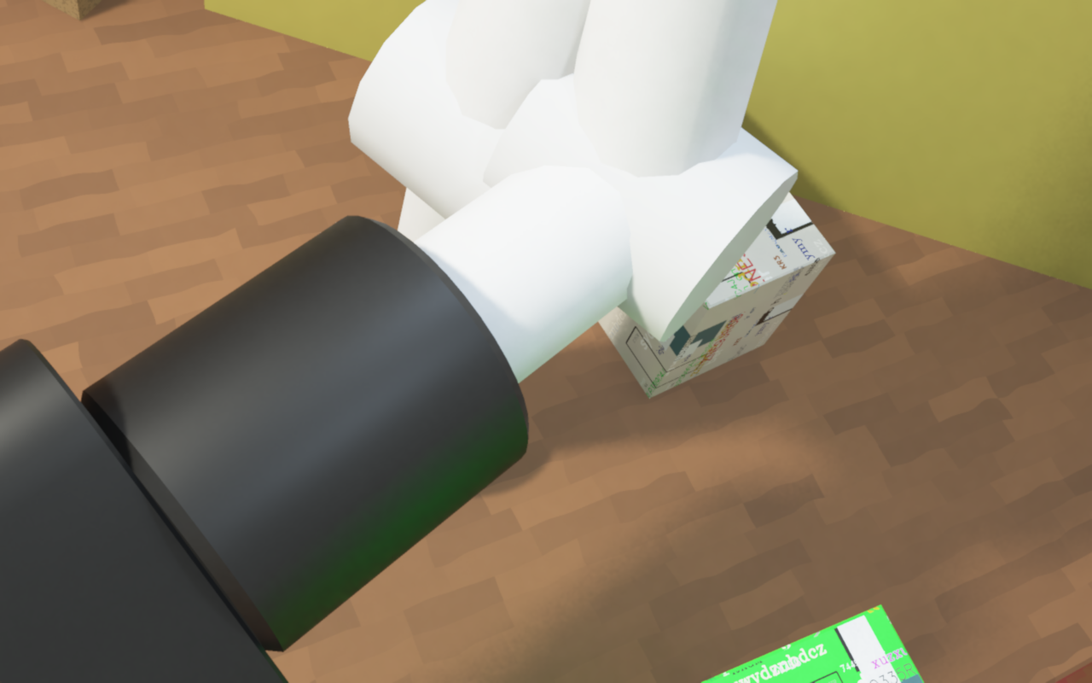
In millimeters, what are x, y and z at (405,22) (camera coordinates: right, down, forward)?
(-38, -85, 314)

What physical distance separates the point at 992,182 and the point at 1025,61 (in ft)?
0.254

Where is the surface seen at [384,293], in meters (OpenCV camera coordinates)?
(-0.035, -0.010, 0.253)

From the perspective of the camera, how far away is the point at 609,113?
0.280m

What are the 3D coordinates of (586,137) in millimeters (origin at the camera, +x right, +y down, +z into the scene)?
(10, -50, 289)

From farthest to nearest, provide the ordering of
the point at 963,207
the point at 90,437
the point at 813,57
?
the point at 963,207, the point at 813,57, the point at 90,437

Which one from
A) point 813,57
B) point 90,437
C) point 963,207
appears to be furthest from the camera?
point 963,207

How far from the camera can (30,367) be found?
0.230 metres

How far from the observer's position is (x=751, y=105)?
0.560 metres

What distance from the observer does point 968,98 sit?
0.530 metres

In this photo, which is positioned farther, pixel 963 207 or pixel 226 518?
pixel 963 207

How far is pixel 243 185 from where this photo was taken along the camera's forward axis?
531mm

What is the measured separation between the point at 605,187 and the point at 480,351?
0.195ft

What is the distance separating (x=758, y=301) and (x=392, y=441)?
10.69 inches

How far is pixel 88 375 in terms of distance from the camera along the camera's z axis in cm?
46.9

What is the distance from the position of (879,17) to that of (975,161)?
3.98 inches

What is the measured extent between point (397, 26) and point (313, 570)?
14.78 inches

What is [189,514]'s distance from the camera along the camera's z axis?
0.229 metres

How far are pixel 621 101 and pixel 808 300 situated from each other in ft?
1.049

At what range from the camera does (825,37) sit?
0.518 m

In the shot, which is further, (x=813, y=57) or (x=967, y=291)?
(x=967, y=291)

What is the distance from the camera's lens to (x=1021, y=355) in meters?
0.587

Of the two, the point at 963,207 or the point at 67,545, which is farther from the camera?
the point at 963,207
